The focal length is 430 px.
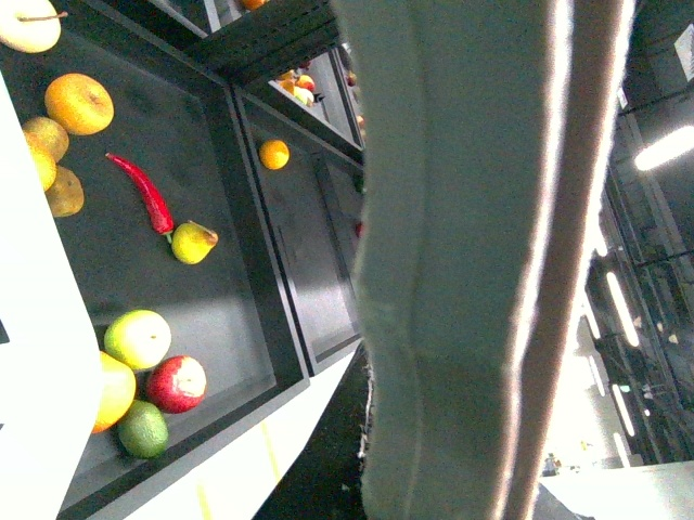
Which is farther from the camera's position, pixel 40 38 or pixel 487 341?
pixel 40 38

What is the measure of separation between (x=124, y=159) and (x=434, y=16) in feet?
2.435

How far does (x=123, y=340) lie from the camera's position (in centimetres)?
54.4

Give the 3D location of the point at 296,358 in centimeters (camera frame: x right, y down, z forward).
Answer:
(-10.5, 19.6, 90.9)

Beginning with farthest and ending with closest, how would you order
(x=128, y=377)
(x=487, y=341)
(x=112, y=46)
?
1. (x=112, y=46)
2. (x=128, y=377)
3. (x=487, y=341)

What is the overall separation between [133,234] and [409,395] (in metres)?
0.694

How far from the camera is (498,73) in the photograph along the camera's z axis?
0.160 feet

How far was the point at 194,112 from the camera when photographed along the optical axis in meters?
0.931

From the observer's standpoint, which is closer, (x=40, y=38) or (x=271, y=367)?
(x=40, y=38)

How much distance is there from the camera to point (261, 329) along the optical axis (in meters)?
0.911

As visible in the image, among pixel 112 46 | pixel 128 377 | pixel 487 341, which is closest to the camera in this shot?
pixel 487 341

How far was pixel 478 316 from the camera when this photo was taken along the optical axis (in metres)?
0.058

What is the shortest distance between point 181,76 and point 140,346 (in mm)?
588

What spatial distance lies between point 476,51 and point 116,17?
0.842m

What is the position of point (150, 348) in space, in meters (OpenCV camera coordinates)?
(-0.257, 0.110, 0.564)

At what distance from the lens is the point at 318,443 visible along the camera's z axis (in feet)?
0.243

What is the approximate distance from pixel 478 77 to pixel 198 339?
742 millimetres

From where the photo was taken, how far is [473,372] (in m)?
0.060

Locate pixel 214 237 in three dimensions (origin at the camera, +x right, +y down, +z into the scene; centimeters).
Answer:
(-22.8, -4.6, 74.4)

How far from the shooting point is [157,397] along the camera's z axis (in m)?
0.580

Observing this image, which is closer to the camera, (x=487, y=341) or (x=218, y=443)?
(x=487, y=341)

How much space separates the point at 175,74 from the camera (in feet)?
2.815

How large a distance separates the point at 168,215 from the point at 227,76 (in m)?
0.431
